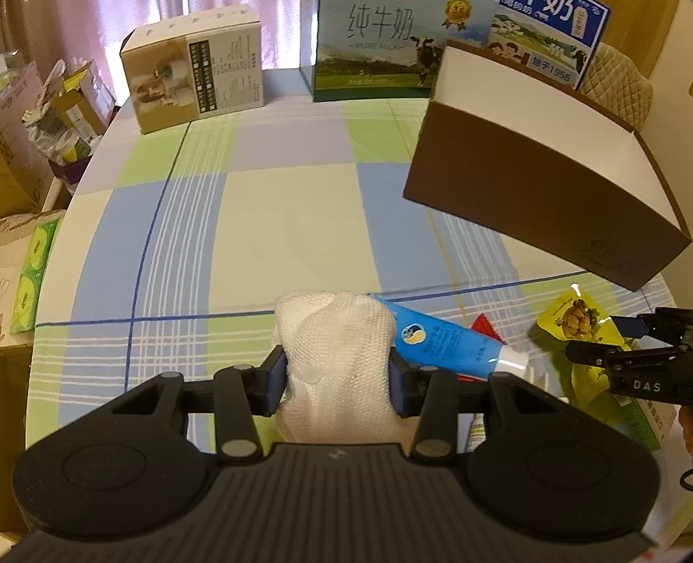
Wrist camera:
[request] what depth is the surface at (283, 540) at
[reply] 0.038m.
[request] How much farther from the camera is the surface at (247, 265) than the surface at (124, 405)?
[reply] 0.214m.
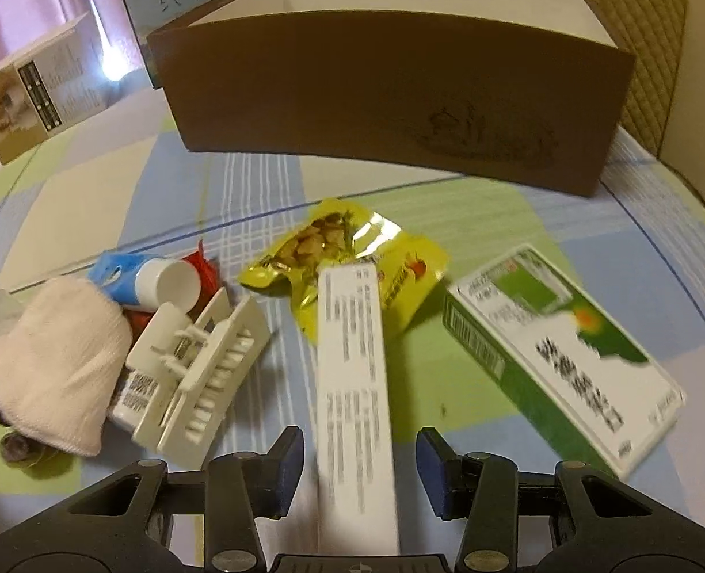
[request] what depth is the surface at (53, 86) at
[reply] 0.415m.
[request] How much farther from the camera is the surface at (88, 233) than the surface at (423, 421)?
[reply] 0.123m.
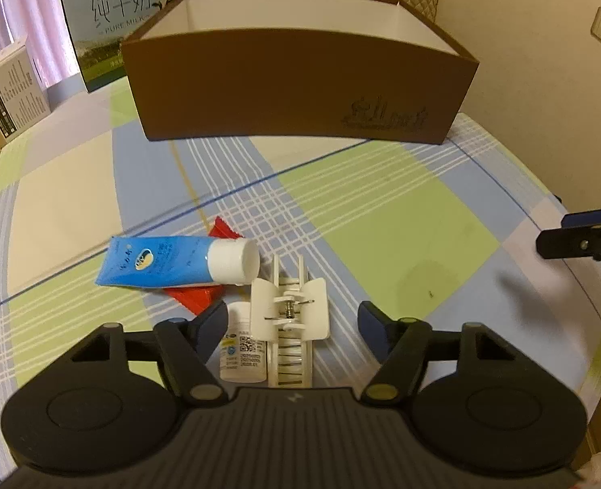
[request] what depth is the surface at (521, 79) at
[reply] 0.564m.
